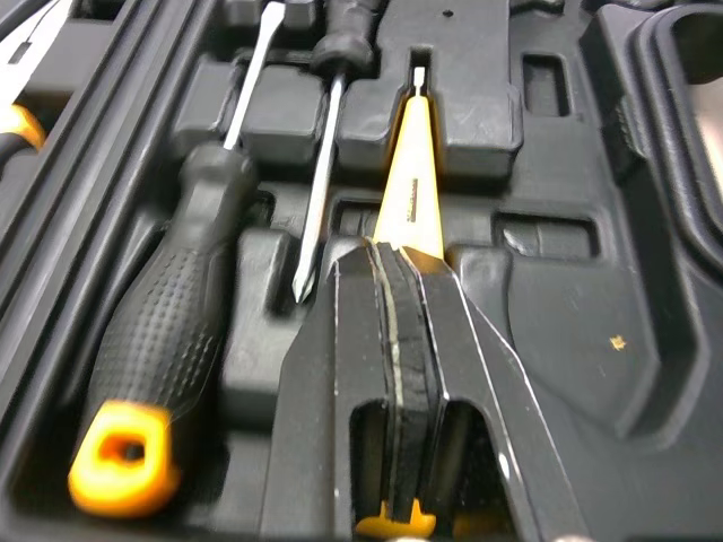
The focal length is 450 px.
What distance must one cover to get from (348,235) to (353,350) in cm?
6.2

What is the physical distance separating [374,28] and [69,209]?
109mm

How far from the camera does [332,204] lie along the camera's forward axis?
0.129m

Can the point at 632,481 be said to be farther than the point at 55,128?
No

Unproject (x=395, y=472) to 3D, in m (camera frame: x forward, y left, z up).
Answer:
(0.060, -0.005, -0.028)

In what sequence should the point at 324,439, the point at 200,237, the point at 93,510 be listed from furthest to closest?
the point at 200,237 → the point at 93,510 → the point at 324,439

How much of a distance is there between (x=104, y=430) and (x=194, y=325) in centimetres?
2.7

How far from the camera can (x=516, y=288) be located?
0.115 m

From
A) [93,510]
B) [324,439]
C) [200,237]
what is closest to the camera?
[324,439]

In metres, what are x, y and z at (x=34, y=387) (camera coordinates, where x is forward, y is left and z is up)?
(0.092, 0.068, -0.025)

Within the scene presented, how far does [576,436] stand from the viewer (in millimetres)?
91

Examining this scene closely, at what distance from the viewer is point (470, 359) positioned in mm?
60

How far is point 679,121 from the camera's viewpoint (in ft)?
0.384

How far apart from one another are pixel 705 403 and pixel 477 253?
0.190ft

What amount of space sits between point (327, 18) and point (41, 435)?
0.477 ft

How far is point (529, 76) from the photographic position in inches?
5.88

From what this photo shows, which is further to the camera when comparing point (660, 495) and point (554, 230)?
point (554, 230)

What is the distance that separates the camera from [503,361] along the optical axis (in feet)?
0.201

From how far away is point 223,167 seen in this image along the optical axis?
0.121 metres

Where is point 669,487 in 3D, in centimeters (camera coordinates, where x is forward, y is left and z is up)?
(8.6, -6.0, -4.2)

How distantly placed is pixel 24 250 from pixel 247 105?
0.231ft

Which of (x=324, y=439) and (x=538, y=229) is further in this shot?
(x=538, y=229)

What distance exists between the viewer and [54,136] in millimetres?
119
